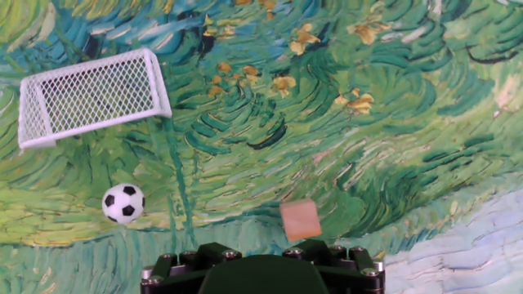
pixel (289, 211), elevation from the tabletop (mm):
25
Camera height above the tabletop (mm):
356
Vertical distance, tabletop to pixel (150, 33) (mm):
0
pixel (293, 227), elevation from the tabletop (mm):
27
